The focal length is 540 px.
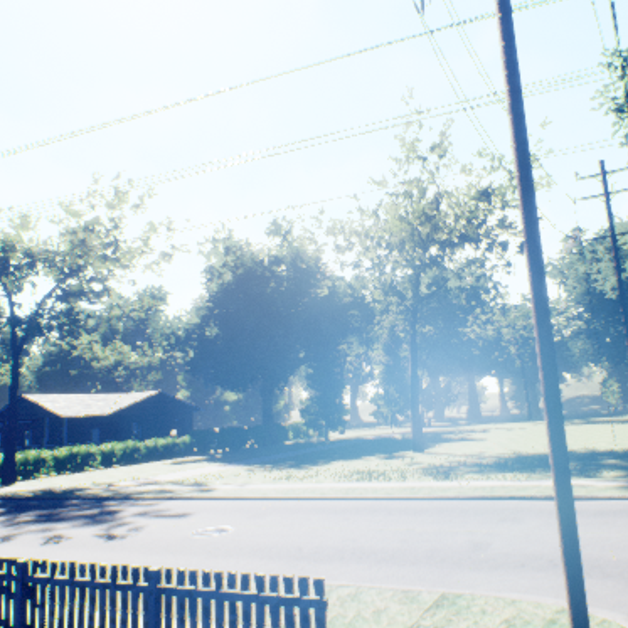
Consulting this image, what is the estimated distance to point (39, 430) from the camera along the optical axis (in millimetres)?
60147

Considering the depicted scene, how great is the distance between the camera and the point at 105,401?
57369mm

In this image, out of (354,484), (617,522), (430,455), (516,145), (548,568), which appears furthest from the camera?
(430,455)

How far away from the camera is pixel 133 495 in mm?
24938

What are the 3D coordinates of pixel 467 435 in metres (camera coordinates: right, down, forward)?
(15.46, 12.11, 51.97)

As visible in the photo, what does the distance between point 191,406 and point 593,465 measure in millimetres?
48503

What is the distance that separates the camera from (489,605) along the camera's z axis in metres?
7.64

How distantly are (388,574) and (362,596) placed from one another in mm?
1528

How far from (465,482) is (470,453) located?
13.2 metres

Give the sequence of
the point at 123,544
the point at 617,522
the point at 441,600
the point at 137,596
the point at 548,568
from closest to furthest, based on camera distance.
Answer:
the point at 137,596 < the point at 441,600 < the point at 548,568 < the point at 617,522 < the point at 123,544

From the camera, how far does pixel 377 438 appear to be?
193 feet

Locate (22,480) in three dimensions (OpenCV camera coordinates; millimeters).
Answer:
(-19601, 11509, 40237)

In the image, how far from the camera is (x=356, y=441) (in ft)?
182

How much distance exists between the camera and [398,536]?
12.9 metres

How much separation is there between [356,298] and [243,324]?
1433 cm

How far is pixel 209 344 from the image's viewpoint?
2261 inches

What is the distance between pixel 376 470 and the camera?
2731 cm

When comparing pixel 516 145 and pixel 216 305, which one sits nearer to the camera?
pixel 516 145

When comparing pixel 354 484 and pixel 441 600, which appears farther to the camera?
pixel 354 484

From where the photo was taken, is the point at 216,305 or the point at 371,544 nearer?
the point at 371,544

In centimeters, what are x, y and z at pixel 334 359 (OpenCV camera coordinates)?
(300, 581, 6826)

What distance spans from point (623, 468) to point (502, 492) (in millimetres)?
7233

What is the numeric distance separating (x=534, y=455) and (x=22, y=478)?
116ft
